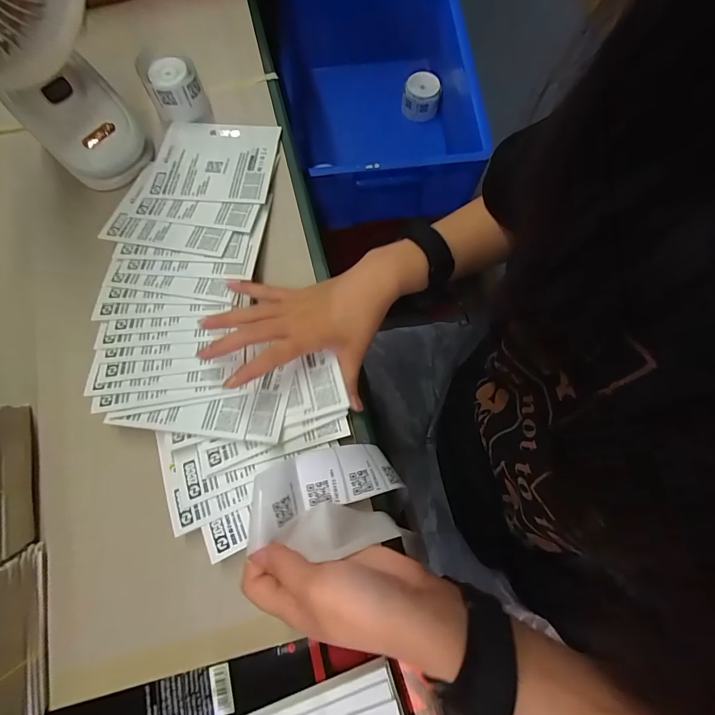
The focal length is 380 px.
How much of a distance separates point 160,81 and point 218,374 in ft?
1.01

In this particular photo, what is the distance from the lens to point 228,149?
39.5cm

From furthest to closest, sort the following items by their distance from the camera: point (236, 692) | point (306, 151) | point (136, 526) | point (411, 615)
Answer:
point (306, 151) → point (136, 526) → point (236, 692) → point (411, 615)

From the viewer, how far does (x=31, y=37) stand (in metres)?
0.31

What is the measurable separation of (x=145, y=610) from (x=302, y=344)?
0.28 metres

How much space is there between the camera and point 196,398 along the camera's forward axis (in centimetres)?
30.3

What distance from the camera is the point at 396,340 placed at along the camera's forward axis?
0.47 metres

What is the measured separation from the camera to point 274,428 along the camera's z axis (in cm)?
29.2

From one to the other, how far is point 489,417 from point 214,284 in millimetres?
261

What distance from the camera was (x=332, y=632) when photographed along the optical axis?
7.84 inches

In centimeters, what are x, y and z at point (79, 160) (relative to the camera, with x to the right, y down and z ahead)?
(-26.6, -18.9, 36.2)

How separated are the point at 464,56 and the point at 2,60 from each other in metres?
1.02

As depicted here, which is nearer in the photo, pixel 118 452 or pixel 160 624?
pixel 160 624

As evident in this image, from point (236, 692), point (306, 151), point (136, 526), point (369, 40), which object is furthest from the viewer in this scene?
point (369, 40)

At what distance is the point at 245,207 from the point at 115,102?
0.17 meters

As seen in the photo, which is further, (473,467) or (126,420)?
(473,467)

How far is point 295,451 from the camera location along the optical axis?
29.7 cm

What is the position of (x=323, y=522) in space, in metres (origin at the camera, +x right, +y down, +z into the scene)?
(-0.023, 0.112, 0.256)

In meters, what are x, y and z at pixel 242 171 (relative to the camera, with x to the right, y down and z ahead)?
(-0.116, -0.187, 0.380)

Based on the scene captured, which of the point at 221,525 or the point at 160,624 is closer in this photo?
the point at 221,525

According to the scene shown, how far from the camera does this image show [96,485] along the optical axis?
0.38 meters

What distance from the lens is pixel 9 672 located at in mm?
247

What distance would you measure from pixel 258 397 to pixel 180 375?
2.63 inches
